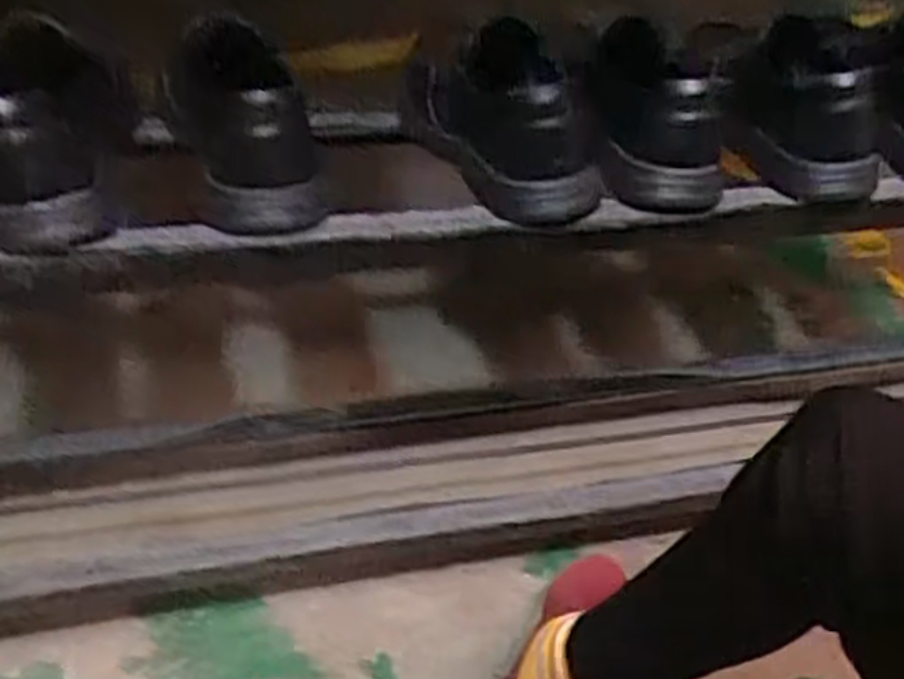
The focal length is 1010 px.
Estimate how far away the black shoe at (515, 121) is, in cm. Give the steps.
Edges: (469, 35), (575, 222)
Actual size parallel to the image plane: about 15.9 cm
Apparent size = sqrt((575 - 469)^2 + (222 - 35)^2) = 215 px
Distance from the camera = focal length * actual size / apparent size = 1010 * 15.9 / 215 = 74.7 cm
